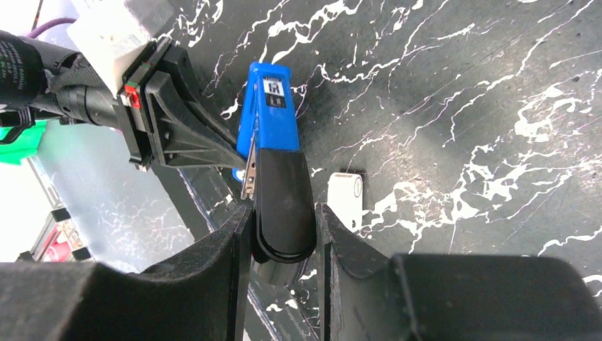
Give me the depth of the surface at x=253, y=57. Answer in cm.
The depth is 35.6 centimetres.

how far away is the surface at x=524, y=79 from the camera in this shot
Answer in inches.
I'd say 9.2 inches.

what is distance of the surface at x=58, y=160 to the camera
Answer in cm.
About 68.9 centimetres from the camera.

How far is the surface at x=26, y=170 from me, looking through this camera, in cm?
79.6 centimetres.

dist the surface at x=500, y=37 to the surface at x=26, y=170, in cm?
Estimated: 104.2 centimetres.

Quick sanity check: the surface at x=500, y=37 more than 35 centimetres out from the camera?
No

